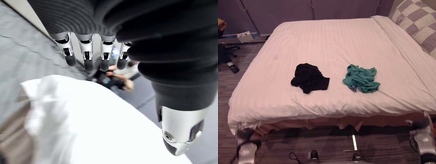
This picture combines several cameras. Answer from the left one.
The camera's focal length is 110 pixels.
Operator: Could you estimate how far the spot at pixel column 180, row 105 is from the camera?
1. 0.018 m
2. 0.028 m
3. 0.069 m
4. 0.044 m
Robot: 3.
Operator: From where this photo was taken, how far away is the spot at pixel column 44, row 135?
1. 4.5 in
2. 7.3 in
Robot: 2.
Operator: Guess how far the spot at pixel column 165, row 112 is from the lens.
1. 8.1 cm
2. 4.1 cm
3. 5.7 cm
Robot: 1.
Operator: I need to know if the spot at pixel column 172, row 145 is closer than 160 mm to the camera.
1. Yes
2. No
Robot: 1.
